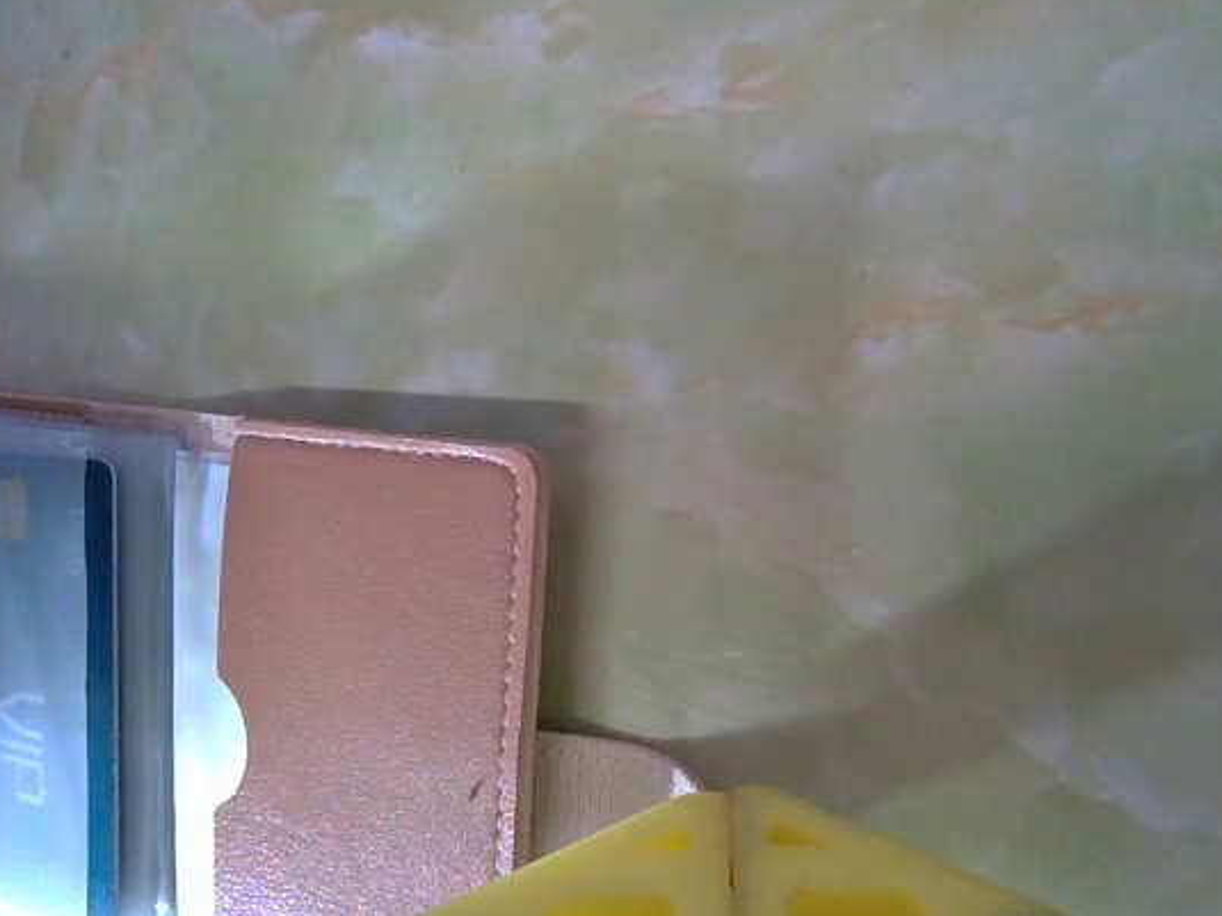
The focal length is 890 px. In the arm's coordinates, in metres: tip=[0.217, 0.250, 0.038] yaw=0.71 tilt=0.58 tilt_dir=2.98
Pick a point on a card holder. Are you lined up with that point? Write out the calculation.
Card holder: at (373, 563)
Spot straight below the gripper: (806, 758)
Gap right in the picture ≈ -0.062 m
Gap up in the picture ≈ 0.027 m
Picture right, in the arm's axes = (cos(yaw), sin(yaw)) = (cos(0.71), sin(0.71)) = (0.758, 0.652)
Picture up, in the arm's axes = (-sin(yaw), cos(yaw)) = (-0.652, 0.758)
Move = gap right × picture right + gap up × picture up = -0.062 × (0.758, 0.652) + 0.027 × (-0.652, 0.758) = (-0.065, -0.020) m
New position = tip + move = (0.217, 0.250) + (-0.065, -0.020) = (0.152, 0.230) m
Length of the move = √((-0.065)² + (-0.020)²) = 0.068 m
Lined up (within 0.02 m)? 0.068 ≥ 0.02, so no
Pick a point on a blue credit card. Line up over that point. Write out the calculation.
Blue credit card: at (49, 855)
Spot straight below the gripper: (806, 758)
Gap right in the picture ≈ -0.140 m
Gap up in the picture ≈ -0.028 m
Picture right, in the arm's axes = (cos(yaw), sin(yaw)) = (cos(0.71), sin(0.71)) = (0.758, 0.652)
Picture up, in the arm's axes = (-sin(yaw), cos(yaw)) = (-0.652, 0.758)
Move = gap right × picture right + gap up × picture up = -0.140 × (0.758, 0.652) + (-0.028) × (-0.652, 0.758) = (-0.088, -0.113) m
New position = tip + move = (0.217, 0.250) + (-0.088, -0.113) = (0.129, 0.137) m
Length of the move = √((-0.088)² + (-0.113)²) = 0.143 m
Lined up already (within 0.02 m)? 0.143 ≥ 0.02, so no
